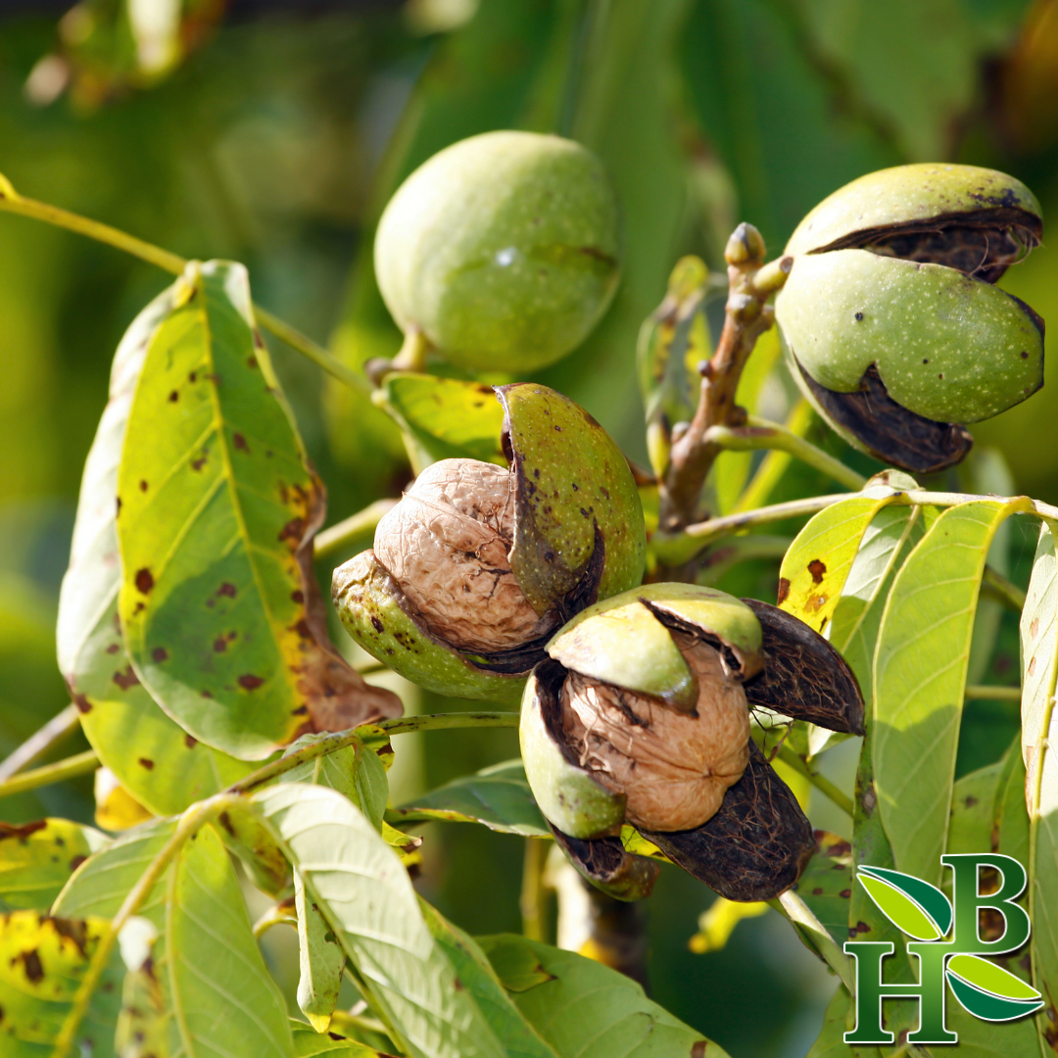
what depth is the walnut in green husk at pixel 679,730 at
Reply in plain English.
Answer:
About 28.5 centimetres.
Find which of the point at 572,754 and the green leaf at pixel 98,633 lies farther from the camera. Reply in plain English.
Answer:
The green leaf at pixel 98,633 is farther.
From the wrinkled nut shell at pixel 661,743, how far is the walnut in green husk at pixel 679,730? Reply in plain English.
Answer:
Somewhere around 0.4 centimetres.
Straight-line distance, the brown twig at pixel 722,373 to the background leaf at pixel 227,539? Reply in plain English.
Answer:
Straight line: 10.5 centimetres.
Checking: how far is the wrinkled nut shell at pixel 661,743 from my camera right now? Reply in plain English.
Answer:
Close to 28.5 centimetres.
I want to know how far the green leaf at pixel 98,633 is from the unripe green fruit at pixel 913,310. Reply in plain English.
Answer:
Looks like 17.2 centimetres.
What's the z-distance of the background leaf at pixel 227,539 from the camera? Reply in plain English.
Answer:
It's 34.7 centimetres away.
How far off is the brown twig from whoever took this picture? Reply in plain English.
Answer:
Around 33.7 centimetres.
